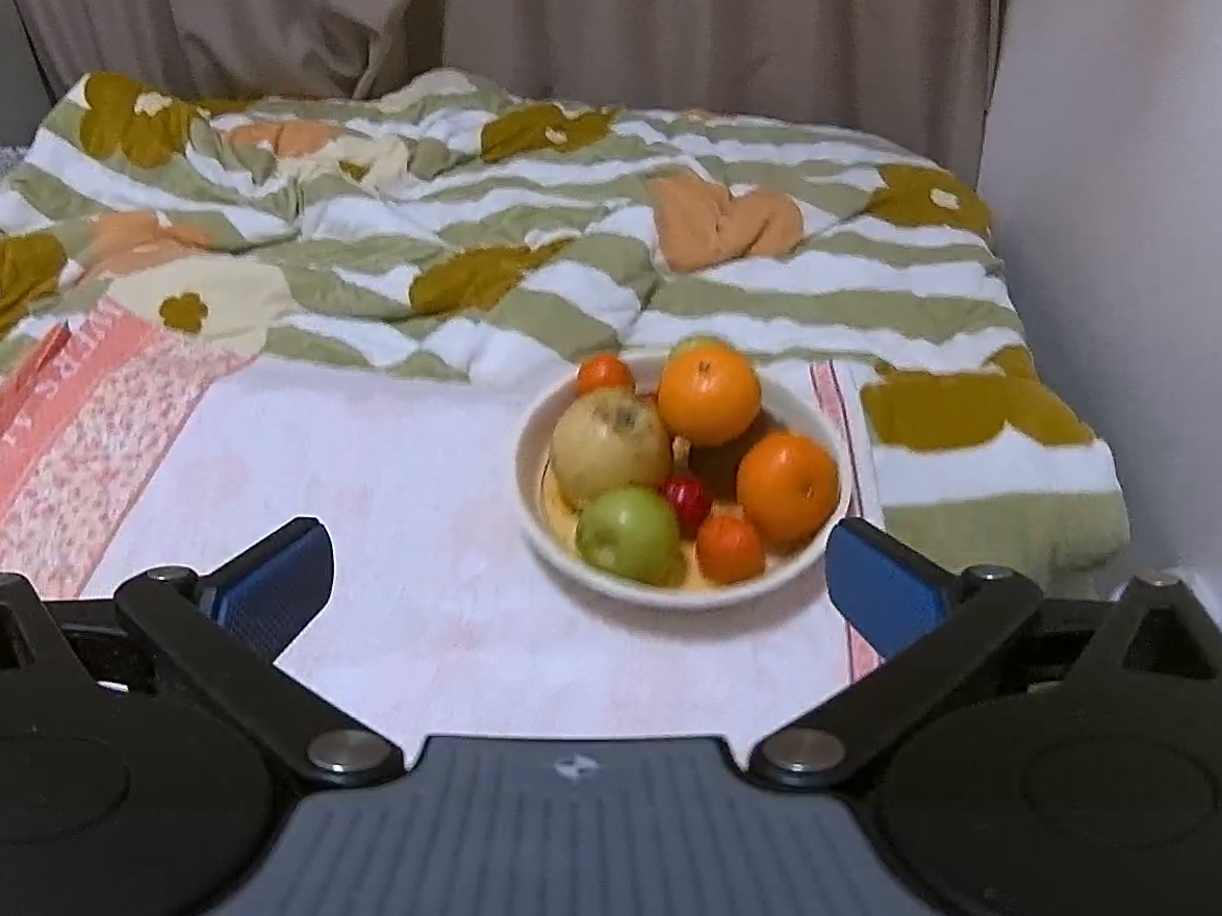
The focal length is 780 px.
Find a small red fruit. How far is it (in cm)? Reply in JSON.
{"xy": [686, 492], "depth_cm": 42.0}
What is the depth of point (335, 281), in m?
0.956
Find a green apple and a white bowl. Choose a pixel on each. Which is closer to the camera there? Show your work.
Green apple: pixel (628, 535), depth ≈ 38.1 cm
White bowl: pixel (790, 408), depth ≈ 48.1 cm
Depths: 38.1 < 48.1
Closer to the camera: green apple
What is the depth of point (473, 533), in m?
0.442
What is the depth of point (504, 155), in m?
1.267
